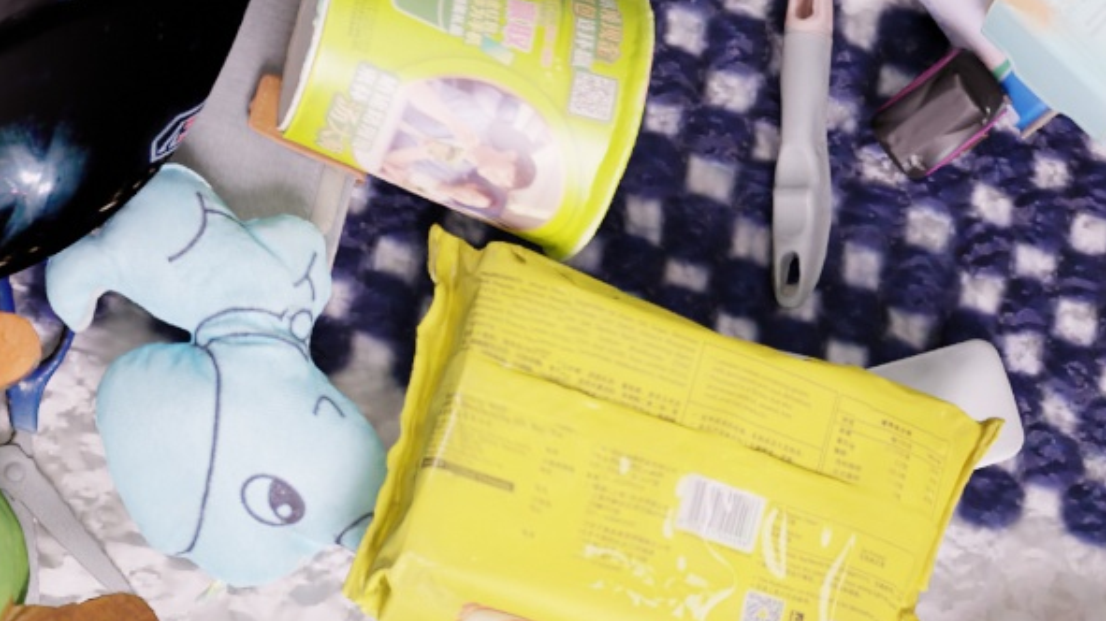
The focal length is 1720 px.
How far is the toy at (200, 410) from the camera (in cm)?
67.3
